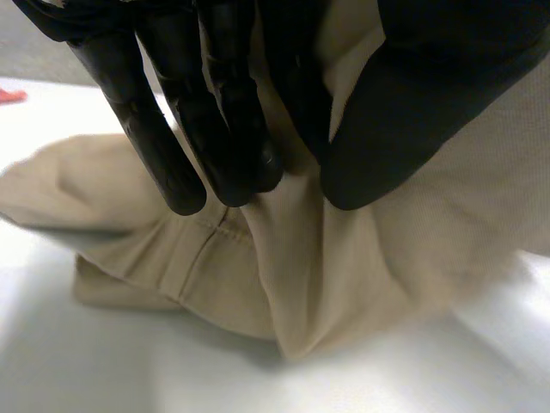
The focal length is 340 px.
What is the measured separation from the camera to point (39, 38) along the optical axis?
1.787ft

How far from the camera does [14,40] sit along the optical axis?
533 millimetres

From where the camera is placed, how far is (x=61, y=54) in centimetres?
56.6

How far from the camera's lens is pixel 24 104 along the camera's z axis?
403 mm

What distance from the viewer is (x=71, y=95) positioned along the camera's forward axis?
511mm

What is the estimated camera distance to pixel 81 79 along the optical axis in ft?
1.949

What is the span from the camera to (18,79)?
0.545m

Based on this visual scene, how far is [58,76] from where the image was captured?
1.891ft

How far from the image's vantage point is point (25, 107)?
39.6 centimetres
